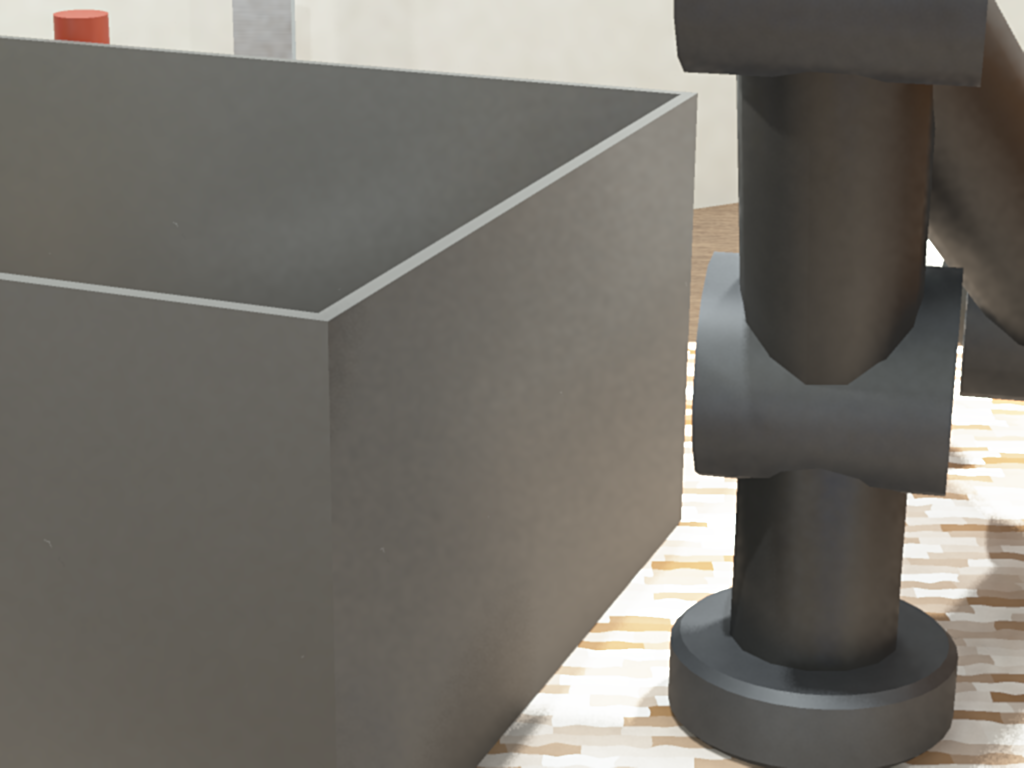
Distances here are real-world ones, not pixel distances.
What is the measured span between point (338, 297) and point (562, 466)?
25.8cm

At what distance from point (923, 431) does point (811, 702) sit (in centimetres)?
11.7

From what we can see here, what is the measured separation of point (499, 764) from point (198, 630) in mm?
180

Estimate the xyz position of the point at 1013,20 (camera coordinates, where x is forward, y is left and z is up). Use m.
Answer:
(5.108, -1.204, 0.873)

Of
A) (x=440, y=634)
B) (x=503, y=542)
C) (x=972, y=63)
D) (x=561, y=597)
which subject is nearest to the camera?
(x=972, y=63)

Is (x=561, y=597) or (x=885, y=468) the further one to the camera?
(x=561, y=597)

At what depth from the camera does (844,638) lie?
847 millimetres

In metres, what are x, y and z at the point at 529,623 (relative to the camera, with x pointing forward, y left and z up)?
(0.881, -0.007, -0.099)

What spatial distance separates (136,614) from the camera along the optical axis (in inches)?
28.49

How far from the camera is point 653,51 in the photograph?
5.13 m

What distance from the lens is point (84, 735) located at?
748 millimetres

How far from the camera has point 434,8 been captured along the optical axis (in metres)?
4.78

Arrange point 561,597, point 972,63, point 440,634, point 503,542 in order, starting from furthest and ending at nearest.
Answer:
point 561,597
point 503,542
point 440,634
point 972,63

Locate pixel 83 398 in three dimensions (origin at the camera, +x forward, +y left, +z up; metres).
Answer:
(0.705, 0.142, -0.005)

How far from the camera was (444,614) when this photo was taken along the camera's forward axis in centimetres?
78.8

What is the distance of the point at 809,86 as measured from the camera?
2.311ft

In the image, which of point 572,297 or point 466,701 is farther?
point 572,297

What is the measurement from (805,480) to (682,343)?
0.23 meters

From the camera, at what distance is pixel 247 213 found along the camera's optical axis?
3.667 feet

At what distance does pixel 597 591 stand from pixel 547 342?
0.512ft

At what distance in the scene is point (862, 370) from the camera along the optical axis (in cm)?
79.9

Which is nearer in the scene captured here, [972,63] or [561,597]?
[972,63]

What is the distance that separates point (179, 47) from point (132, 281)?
3.44 meters
